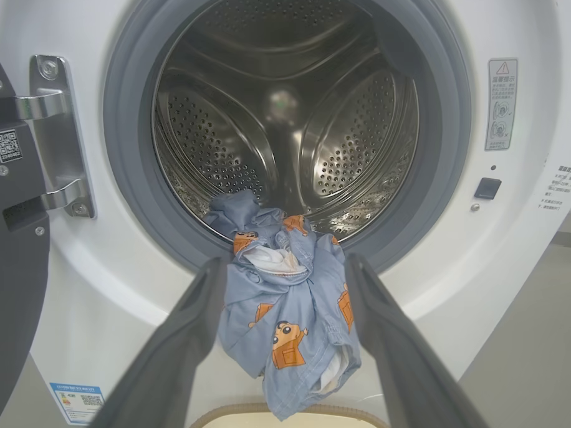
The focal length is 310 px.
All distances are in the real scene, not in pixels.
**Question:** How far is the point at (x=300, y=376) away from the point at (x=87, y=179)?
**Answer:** The segment joining the point at (x=300, y=376) and the point at (x=87, y=179) has a length of 27.3 cm.

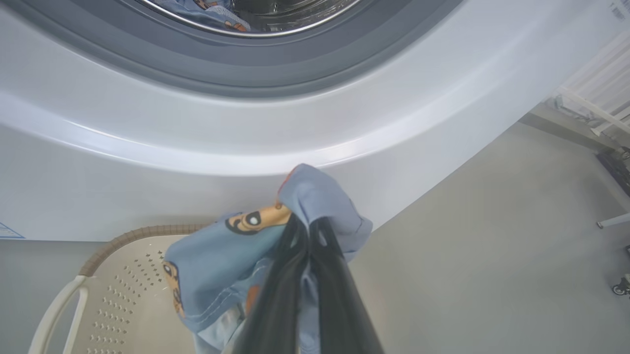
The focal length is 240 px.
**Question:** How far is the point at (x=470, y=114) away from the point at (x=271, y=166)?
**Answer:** The segment joining the point at (x=470, y=114) and the point at (x=271, y=166) has a length of 18.5 cm.

